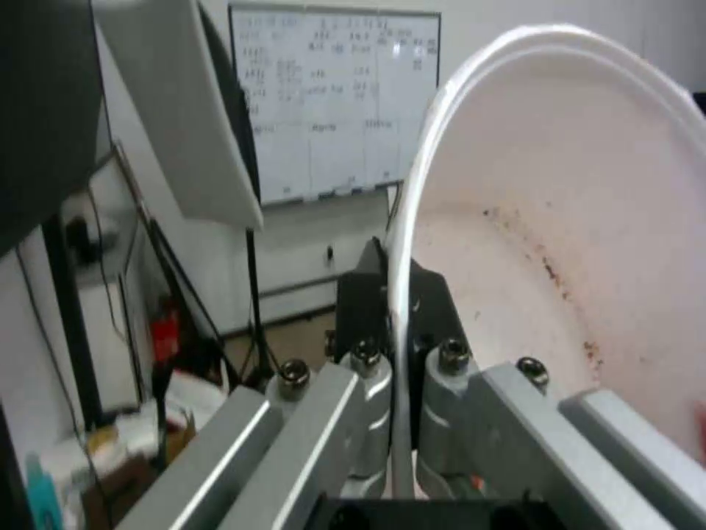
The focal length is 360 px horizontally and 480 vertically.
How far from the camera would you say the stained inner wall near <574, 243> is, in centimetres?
22.5
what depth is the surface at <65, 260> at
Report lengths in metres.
0.936
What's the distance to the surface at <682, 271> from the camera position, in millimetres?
197
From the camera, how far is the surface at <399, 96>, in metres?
2.829
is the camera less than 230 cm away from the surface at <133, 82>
Yep.
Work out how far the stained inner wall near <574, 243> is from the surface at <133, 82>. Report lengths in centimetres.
156.3
